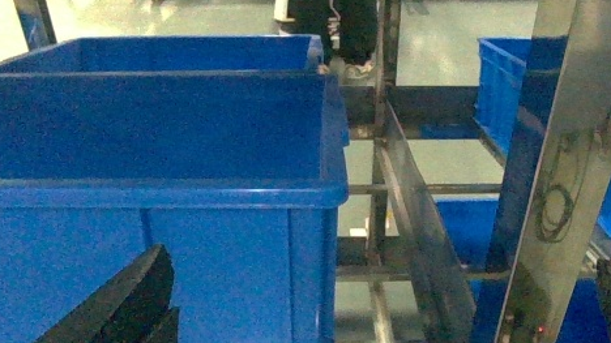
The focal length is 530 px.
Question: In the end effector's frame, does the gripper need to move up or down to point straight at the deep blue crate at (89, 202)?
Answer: Down

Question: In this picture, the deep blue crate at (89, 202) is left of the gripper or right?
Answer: Left

